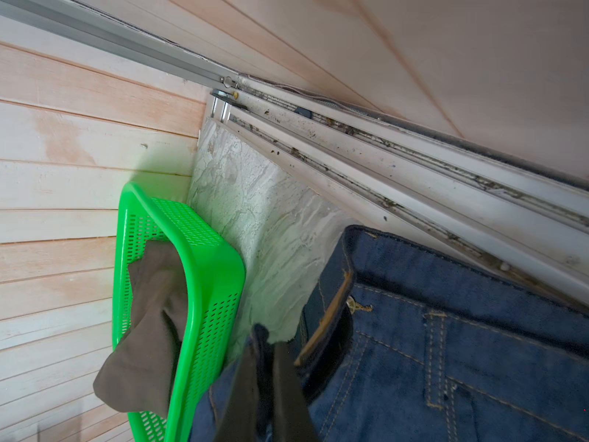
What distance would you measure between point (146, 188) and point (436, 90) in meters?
0.41

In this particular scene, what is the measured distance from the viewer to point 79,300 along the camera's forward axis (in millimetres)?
407

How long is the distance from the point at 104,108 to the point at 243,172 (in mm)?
207

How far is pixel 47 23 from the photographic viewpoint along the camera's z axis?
0.21 metres

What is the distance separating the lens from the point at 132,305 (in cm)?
37.3

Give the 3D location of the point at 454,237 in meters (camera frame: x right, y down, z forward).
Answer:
(0.115, 0.011, 0.200)

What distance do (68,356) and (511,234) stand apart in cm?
70.3

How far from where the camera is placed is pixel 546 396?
0.14 m

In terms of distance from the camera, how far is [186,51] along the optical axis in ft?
0.99

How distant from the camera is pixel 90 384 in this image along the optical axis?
1.712ft

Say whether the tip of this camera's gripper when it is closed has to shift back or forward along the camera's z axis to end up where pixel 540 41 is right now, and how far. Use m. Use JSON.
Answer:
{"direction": "back", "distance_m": 0.034}

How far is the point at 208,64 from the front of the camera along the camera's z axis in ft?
1.09

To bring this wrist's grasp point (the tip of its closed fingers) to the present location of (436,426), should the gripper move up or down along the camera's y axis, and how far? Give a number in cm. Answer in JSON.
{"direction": "down", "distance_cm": 6.7}

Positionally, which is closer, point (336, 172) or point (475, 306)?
point (475, 306)

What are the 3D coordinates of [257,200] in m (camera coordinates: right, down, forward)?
(-0.047, -0.023, 0.297)

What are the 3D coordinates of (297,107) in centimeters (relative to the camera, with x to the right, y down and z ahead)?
(0.2, -13.6, 31.7)

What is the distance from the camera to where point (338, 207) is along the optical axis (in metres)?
0.23

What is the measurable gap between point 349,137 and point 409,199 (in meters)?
0.10

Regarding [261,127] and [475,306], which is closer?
[475,306]

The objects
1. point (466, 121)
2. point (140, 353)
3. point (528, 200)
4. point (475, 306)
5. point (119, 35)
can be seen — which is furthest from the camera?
point (140, 353)

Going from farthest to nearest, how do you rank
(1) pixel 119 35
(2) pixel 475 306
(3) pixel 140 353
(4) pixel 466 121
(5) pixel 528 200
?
(3) pixel 140 353
(1) pixel 119 35
(5) pixel 528 200
(2) pixel 475 306
(4) pixel 466 121

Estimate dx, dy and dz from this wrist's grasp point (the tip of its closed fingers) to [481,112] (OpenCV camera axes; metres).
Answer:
(0.101, -0.096, 0.035)

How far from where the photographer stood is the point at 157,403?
1.099ft

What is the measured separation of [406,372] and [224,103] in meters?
0.37

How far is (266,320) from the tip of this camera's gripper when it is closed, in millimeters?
217

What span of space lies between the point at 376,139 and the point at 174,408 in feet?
1.13

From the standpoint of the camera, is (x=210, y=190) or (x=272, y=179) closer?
(x=272, y=179)
